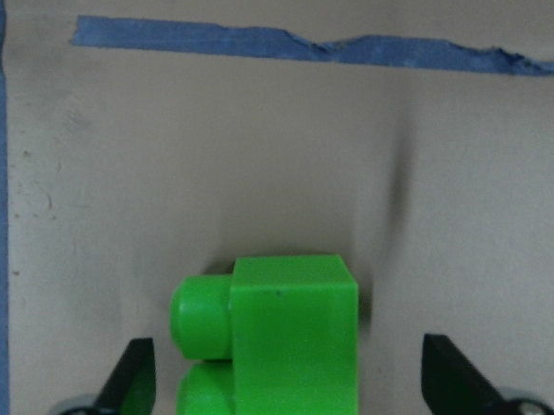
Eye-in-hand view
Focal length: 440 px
(1) fingertips to the green block at (280,318) under 5.2 centimeters?
Solution: yes
